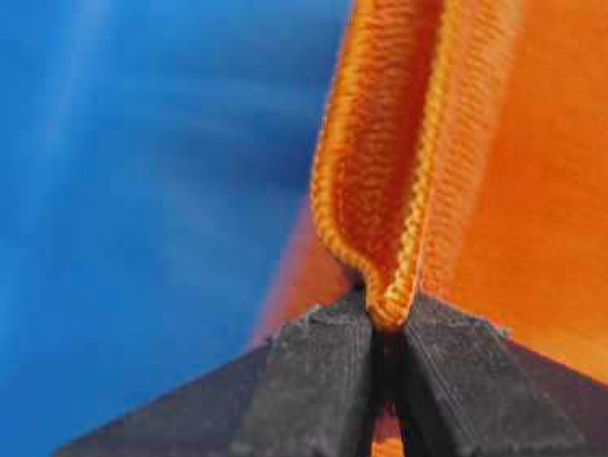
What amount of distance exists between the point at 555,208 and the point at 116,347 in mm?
113

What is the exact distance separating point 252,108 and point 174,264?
0.05m

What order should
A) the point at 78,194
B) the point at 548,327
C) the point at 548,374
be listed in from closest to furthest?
the point at 548,374
the point at 548,327
the point at 78,194

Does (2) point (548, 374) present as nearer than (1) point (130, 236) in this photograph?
Yes

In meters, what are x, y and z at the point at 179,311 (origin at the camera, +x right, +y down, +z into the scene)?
(-0.031, 0.021, 0.261)

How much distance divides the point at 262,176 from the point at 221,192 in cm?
1.2

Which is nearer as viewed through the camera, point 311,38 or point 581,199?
point 581,199

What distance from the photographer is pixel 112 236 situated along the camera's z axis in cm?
27.3

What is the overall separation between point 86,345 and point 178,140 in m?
0.06

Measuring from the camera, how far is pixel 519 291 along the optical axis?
0.775ft

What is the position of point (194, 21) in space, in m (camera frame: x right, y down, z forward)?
(-0.031, -0.059, 0.300)

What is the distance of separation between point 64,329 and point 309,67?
0.10 m

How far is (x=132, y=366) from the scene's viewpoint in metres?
0.26

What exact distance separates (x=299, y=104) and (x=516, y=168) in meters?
0.06

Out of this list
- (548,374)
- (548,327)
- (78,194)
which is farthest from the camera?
(78,194)

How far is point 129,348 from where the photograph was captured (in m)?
0.26

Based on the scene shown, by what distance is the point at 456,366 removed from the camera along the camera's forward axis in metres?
0.11

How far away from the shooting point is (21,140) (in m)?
0.29

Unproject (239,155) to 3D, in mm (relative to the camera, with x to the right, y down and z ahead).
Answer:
(-17, -19, 278)

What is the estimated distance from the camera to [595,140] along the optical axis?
25.0 cm

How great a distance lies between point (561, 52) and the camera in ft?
0.86

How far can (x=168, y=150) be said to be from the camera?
0.28m
